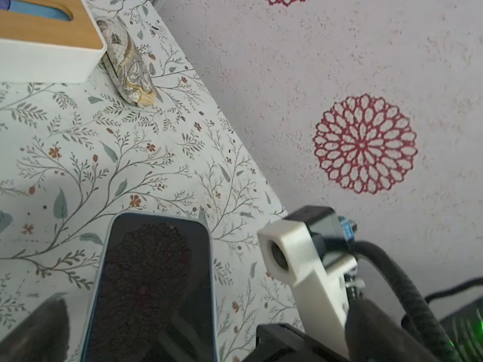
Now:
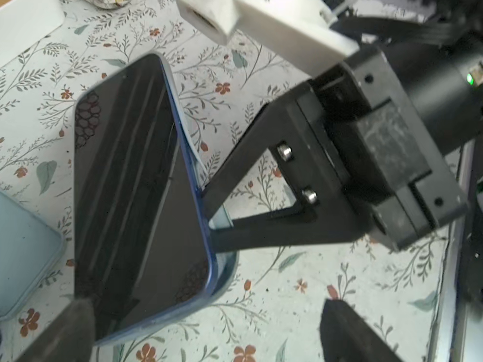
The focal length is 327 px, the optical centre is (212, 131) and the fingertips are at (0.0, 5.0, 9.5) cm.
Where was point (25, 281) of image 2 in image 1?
out of view
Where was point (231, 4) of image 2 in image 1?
[309, 271]
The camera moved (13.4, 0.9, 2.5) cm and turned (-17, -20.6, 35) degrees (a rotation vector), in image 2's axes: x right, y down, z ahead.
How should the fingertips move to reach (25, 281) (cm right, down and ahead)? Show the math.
Match in image 1: out of view, so can't triangulate
Depth by eye ≈ 26.9 cm
Right of the camera ≈ -15.3 cm
Down from the camera ≈ 11.6 cm
From the fingertips = (right, down, depth) - fingertips = (-15.3, 11.6, 26.9) - (0.0, 5.0, 9.5) = (-15.3, 6.6, 17.4) cm
Between the fingers? no
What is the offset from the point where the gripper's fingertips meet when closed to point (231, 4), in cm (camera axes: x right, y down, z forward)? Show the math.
Match in image 1: (309, 271)
Lens distortion: small
Without the rotation = (309, 271) rotated by (17, 20.6, -35) degrees = (492, 58)
Shift in x = 492 - 231 = 261 px
Pixels from centre = 492 - 212 = 280 px
Depth = (focal length * move right - pixels from centre * move ahead) / shift = (327 * 13.4 - 280 * 2.5) / 261 = (4381.8 - 700) / 261 = 3681.8 / 261 = 14.1 cm
Right of the camera ≈ 0.8 cm
Down from the camera ≈ -5.1 cm
From the fingertips = (right, down, depth) - fingertips = (0.8, -5.1, 14.1) - (0.0, 5.0, 9.5) = (0.8, -10.1, 4.6) cm
Between the fingers? no
